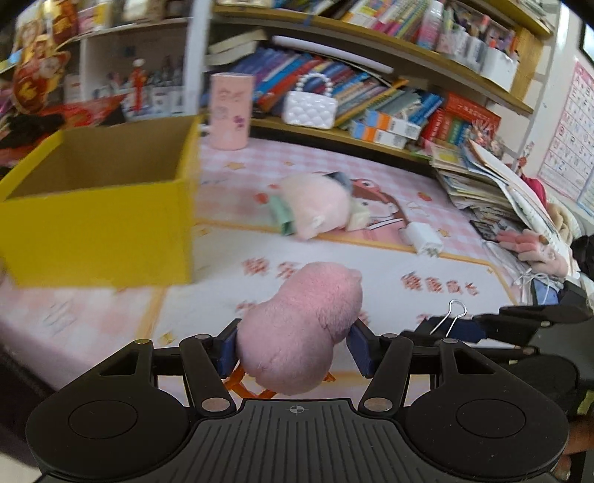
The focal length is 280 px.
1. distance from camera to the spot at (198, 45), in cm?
47 cm
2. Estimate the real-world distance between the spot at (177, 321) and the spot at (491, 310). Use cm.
41 cm
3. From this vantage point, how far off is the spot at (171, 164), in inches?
15 in
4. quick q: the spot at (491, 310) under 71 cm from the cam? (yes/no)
Yes
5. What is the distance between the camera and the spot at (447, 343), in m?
0.09 m
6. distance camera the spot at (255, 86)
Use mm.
617 mm
